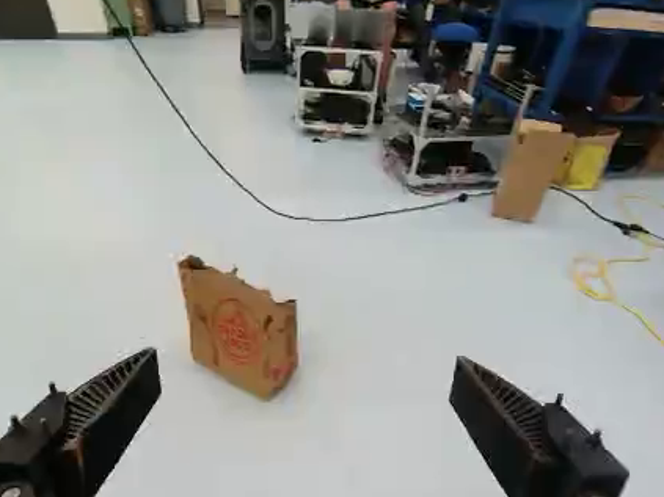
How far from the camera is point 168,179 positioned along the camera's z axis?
2.190 metres

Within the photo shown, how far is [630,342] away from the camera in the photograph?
1.365 meters

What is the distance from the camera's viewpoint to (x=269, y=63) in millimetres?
4358

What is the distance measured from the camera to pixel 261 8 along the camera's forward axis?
12.782ft

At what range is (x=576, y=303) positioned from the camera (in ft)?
4.980

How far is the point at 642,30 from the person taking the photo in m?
1.853

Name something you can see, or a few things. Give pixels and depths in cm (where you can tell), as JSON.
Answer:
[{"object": "black cable", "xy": [266, 206]}, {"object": "brown paper grocery bag", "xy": [240, 333], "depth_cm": 107.8}]

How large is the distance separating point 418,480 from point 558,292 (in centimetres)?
101.9

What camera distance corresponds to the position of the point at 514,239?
1859 millimetres

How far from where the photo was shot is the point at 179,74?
13.606ft

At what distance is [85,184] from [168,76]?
2.495m

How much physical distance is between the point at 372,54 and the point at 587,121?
4.315 feet

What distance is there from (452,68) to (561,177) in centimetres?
127.3

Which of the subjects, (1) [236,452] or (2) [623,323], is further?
(2) [623,323]

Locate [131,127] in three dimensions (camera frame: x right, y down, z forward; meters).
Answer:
(-1.535, -0.917, 2.816)

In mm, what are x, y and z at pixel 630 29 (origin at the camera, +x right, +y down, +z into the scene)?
(1348, -993, 1846)

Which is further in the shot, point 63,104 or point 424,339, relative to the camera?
point 63,104

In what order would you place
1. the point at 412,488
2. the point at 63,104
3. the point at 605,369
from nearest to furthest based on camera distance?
the point at 412,488 < the point at 605,369 < the point at 63,104
